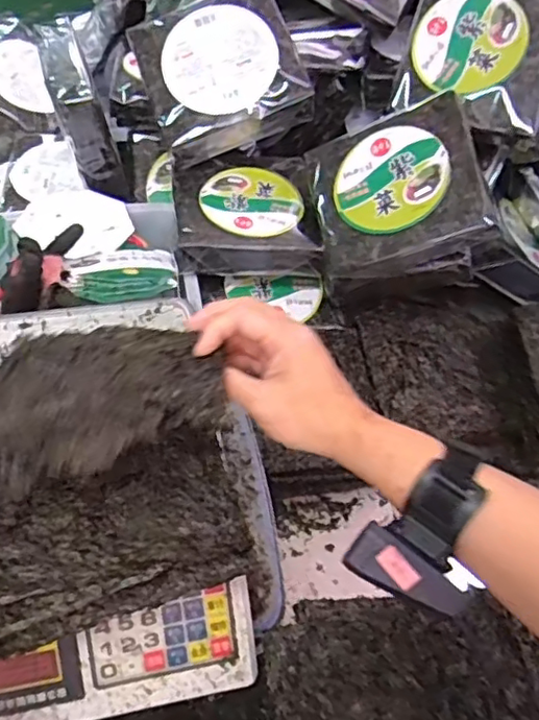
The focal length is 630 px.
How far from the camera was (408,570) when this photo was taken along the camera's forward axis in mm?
367

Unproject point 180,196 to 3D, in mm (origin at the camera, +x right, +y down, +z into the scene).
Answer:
(-123, -225, 873)

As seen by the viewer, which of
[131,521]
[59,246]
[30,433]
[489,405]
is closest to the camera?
[30,433]

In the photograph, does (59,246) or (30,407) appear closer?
(30,407)

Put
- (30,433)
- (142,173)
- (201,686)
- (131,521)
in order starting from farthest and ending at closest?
(142,173)
(201,686)
(131,521)
(30,433)

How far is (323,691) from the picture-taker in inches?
18.34

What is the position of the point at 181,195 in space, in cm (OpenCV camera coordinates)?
(-12.2, -22.7, 87.4)

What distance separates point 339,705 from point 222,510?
0.18m

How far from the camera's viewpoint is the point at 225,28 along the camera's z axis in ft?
2.85

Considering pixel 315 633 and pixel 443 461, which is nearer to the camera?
pixel 443 461

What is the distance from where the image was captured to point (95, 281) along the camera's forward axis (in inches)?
29.56

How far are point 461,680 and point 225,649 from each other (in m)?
0.18

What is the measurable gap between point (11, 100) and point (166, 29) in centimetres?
38.7

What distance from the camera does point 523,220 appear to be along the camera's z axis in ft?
3.28

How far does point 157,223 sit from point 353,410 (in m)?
0.61

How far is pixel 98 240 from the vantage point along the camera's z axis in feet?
2.81

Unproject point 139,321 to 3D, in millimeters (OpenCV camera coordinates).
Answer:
(-118, -34, 565)

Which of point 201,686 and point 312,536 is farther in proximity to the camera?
point 312,536

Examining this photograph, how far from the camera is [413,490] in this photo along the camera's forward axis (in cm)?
37.0

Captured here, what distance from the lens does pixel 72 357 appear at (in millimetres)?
395

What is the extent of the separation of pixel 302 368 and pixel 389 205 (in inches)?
17.75

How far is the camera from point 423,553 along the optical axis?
0.37m

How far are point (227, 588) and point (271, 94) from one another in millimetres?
644
